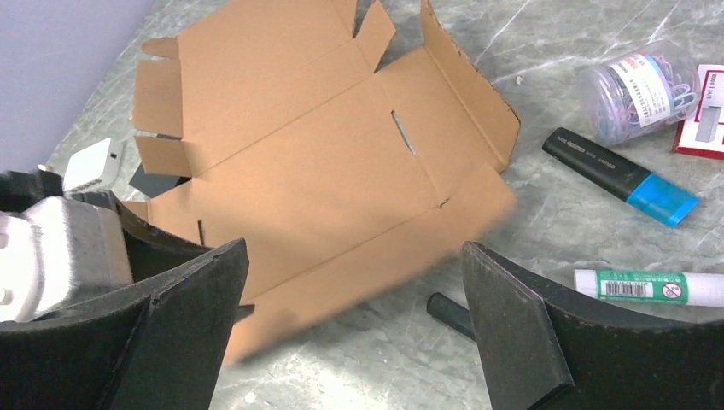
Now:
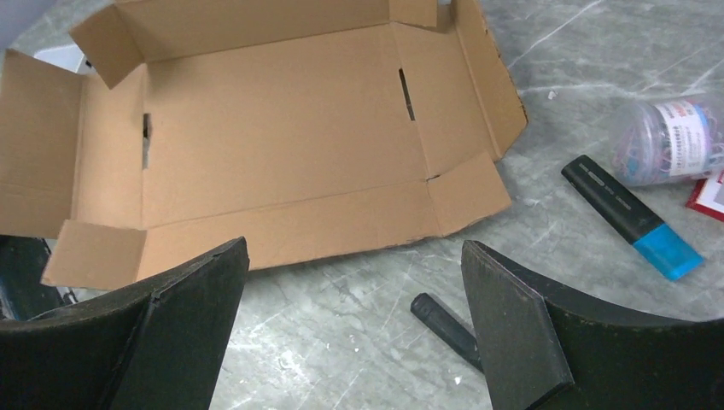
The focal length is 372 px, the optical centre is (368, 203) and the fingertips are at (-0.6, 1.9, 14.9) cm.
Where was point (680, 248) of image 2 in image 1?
[672, 194]
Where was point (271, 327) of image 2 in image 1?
[305, 355]
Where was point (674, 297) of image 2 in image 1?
[681, 243]
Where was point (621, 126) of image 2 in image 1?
[585, 93]
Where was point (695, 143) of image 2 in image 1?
[654, 90]
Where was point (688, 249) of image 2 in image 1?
[681, 193]
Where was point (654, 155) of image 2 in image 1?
[618, 111]
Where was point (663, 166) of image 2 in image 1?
[633, 120]
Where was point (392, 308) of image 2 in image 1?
[410, 314]
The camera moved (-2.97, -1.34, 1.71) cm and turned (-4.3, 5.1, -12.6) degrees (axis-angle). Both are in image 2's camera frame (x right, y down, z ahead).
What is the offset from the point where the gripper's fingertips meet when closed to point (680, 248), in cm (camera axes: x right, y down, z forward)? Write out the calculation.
Same point in image 1: (672, 194)
Lens distortion: small
Corrected for the turn = (672, 194) rotated by (4.3, -5.1, 12.6) degrees = (618, 226)
Disparity in x = 618 - 680 = -62 px
Pixels from centre = 618 - 368 = 250 px
Depth = (focal length * move right - pixels from centre * move ahead) / disparity = (372 * (-2.97) - 250 * 1.71) / (-62) = (-1104.84 - 427.5) / (-62) = -1532.34 / (-62) = 24.7 cm
Right of the camera ≈ 21.0 cm
Down from the camera ≈ 3.1 cm
From the fingertips = (right, down, depth) - fingertips = (21.0, 3.1, 24.7) - (-0.6, 1.9, 14.9) = (21.6, 1.2, 9.8) cm
Would closing now pinch that exact spot? no
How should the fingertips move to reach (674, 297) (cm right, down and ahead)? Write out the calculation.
Same point in image 1: (681, 243)
Lens distortion: small
Corrected for the turn = (681, 243) rotated by (4.3, -5.1, 12.6) degrees = (614, 272)
Disparity in x = 614 - 674 = -60 px
Pixels from centre = 614 - 368 = 246 px
Depth = (focal length * move right - pixels from centre * move ahead) / disparity = (372 * (-2.97) - 246 * 1.71) / (-60) = (-1104.84 - 420.66) / (-60) = -1525.5 / (-60) = 25.4 cm
Right of the camera ≈ 21.2 cm
Down from the camera ≈ 6.5 cm
From the fingertips = (right, down, depth) - fingertips = (21.2, 6.5, 25.4) - (-0.6, 1.9, 14.9) = (21.8, 4.6, 10.5) cm
Would closing now pinch that exact spot? no
